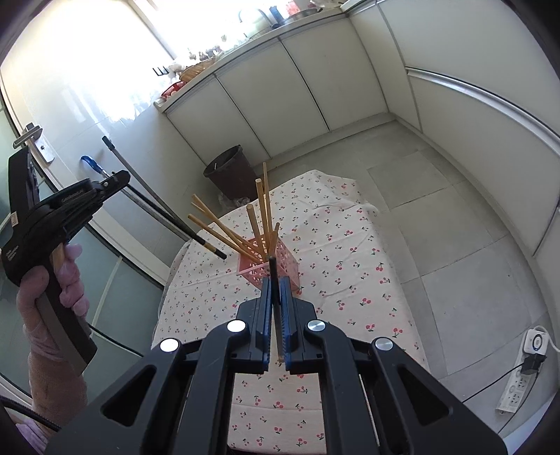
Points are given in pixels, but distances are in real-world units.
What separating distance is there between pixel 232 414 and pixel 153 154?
110.7cm

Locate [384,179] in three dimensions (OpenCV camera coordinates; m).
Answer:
(0.463, -0.224, 0.823)

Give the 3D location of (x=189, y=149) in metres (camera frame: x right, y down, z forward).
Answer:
(-0.544, -0.516, 1.217)

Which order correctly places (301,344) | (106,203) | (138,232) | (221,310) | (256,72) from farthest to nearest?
1. (256,72)
2. (138,232)
3. (106,203)
4. (221,310)
5. (301,344)

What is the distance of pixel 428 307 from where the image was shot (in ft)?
1.44

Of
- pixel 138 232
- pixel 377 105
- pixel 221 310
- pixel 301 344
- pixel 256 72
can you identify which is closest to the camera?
pixel 301 344

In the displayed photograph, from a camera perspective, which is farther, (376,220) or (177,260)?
(177,260)

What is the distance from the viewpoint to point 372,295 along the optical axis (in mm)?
308

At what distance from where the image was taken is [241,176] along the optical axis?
111.0 cm

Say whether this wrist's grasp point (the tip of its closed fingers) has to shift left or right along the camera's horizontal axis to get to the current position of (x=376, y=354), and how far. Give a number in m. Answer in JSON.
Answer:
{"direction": "right", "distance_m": 0.032}

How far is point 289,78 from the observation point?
3.086 feet

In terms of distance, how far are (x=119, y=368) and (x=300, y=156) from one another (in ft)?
4.51

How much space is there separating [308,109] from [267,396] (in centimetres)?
125.6

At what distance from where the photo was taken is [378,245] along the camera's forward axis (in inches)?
14.37

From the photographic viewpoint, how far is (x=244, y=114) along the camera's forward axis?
1092 millimetres

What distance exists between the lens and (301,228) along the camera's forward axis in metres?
0.48

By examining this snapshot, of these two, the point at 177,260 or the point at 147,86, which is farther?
the point at 147,86

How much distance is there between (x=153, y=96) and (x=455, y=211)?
5.396 ft

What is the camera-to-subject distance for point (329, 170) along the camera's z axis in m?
1.07

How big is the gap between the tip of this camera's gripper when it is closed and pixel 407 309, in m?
0.26

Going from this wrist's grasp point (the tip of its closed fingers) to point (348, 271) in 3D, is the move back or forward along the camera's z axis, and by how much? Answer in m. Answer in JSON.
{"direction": "forward", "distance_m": 0.233}

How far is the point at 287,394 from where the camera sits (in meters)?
0.26

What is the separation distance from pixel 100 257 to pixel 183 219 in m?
0.55

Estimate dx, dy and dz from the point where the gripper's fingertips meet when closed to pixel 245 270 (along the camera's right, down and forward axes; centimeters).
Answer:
(-5.0, 2.7, 21.6)

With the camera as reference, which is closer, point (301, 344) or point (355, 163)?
point (301, 344)

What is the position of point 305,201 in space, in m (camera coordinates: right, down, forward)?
(0.073, -0.075, 0.542)

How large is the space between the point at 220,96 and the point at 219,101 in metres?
0.04
